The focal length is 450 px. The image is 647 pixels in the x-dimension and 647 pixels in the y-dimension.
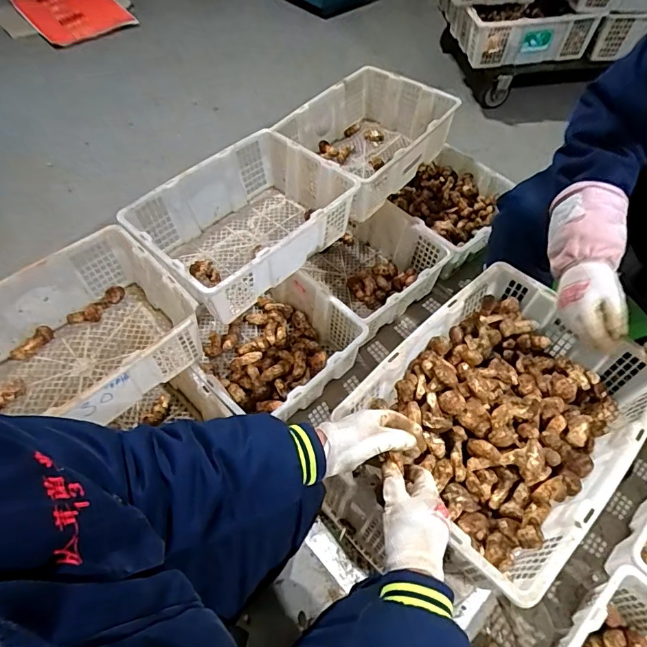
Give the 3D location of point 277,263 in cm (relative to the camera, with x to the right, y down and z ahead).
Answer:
(-10.3, -13.5, 101.3)

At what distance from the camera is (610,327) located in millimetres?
645

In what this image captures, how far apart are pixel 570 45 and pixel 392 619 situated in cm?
196.5

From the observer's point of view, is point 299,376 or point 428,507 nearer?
point 428,507

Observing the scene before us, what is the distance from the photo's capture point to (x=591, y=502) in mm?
626

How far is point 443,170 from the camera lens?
146.2 centimetres

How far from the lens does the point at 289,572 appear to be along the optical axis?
92.4 centimetres

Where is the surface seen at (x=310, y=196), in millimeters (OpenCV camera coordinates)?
(-35, -351, 1249)

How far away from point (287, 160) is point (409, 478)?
945 mm

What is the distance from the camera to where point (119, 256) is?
3.291 feet

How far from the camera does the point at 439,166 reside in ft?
4.83

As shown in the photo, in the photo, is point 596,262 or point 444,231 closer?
point 596,262

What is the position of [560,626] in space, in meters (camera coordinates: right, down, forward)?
(0.453, 0.579, 0.863)

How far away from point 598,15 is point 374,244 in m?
1.14

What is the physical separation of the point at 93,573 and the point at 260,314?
0.99 metres

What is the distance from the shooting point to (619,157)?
700mm

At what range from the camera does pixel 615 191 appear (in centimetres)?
69.8

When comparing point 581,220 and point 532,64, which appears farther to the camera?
point 532,64

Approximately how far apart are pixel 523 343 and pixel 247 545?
0.63m

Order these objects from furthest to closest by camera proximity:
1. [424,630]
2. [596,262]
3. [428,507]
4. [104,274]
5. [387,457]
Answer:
[104,274] > [596,262] > [387,457] > [428,507] > [424,630]

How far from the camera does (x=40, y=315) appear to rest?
3.230 ft

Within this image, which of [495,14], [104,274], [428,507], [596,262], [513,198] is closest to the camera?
[428,507]

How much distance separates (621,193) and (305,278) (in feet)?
2.31
